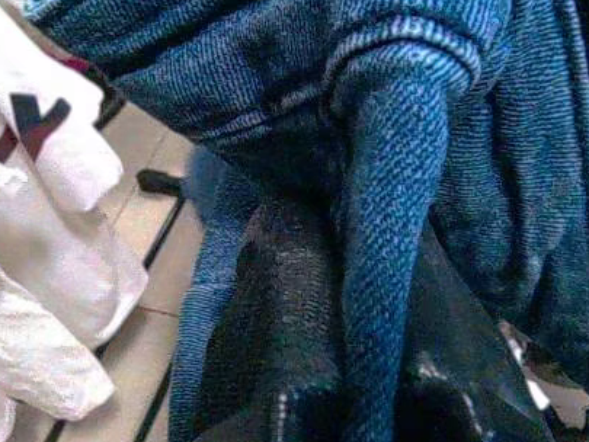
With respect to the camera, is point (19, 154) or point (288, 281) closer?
point (288, 281)

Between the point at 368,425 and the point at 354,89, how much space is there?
3.4 centimetres

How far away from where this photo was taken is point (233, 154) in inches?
3.43

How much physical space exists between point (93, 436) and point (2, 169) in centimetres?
61.5

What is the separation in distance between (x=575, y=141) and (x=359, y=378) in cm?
5.4

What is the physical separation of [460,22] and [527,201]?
1.72 inches

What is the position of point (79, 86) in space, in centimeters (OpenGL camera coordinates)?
(-19.9, 12.4, -53.7)

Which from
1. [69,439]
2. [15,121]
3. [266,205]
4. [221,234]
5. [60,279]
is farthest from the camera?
[69,439]

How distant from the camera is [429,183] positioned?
6.0 cm

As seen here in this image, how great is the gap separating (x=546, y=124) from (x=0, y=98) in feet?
1.636

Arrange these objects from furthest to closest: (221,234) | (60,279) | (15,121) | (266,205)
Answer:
(60,279), (15,121), (221,234), (266,205)

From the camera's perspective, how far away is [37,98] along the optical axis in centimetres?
50.6

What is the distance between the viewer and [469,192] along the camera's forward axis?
0.094 m

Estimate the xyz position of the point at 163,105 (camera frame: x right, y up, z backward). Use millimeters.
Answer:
(-19, 17, -84)

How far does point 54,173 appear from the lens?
0.551 metres

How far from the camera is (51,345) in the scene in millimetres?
654

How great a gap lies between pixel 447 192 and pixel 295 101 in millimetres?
32

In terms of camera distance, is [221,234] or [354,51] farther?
[221,234]

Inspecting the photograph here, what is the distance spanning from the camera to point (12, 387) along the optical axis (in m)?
0.653

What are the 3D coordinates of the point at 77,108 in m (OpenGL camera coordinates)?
(-0.199, 0.104, -0.535)

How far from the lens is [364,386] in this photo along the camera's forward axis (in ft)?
0.187

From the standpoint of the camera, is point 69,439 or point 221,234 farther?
point 69,439

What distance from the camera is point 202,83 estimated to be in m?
0.079
